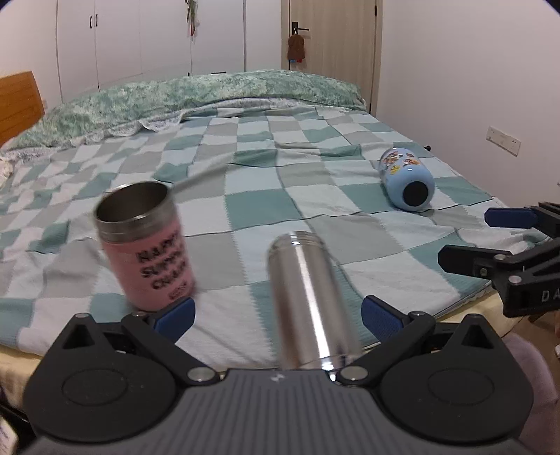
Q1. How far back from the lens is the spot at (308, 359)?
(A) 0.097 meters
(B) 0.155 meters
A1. (B)

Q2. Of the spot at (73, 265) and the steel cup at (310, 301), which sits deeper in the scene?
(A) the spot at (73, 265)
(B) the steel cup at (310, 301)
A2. (A)

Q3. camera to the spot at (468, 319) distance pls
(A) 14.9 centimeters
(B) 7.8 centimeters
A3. (B)

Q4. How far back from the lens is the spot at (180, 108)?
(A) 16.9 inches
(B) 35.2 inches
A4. (B)

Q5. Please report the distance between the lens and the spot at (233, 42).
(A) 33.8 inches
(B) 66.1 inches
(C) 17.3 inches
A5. (B)

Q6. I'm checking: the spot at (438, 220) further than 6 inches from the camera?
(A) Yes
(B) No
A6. (A)

